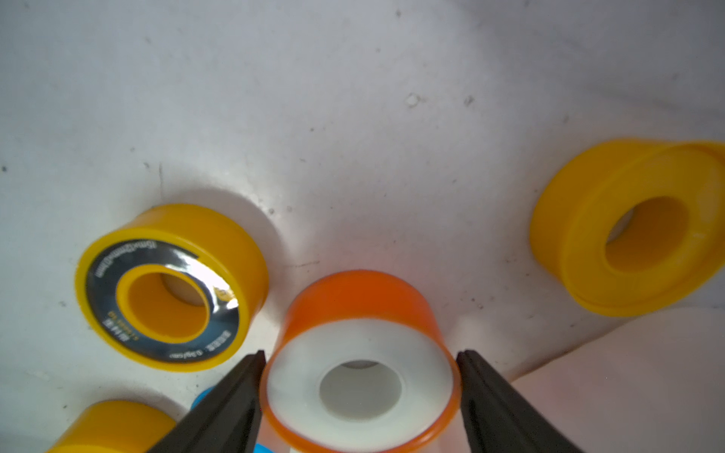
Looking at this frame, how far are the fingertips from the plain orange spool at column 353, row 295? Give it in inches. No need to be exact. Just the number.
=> 1
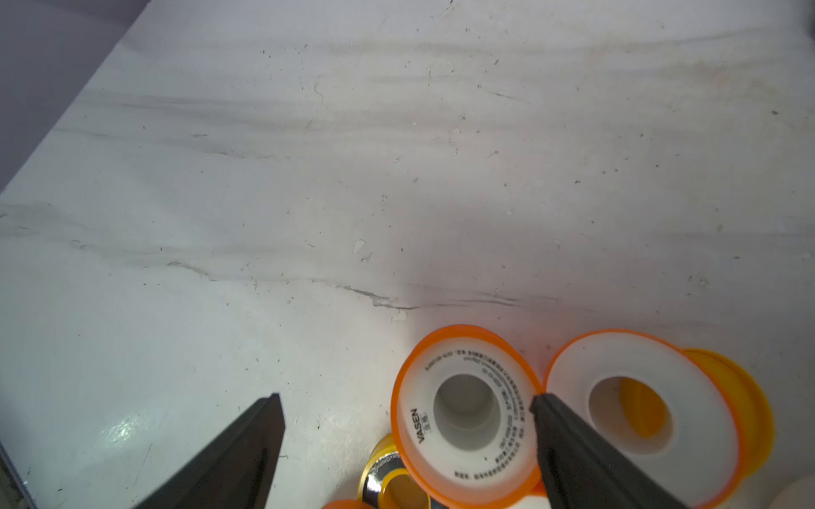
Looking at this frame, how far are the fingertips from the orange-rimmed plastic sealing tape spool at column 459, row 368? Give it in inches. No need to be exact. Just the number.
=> 2
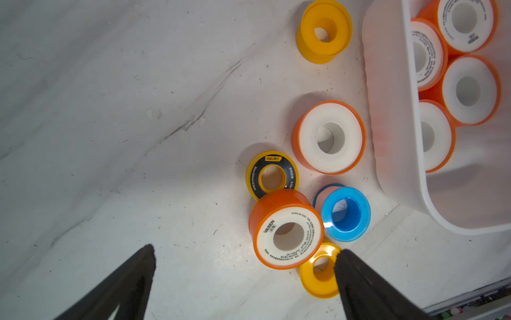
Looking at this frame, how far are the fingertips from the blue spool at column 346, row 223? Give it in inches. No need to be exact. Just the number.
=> 6
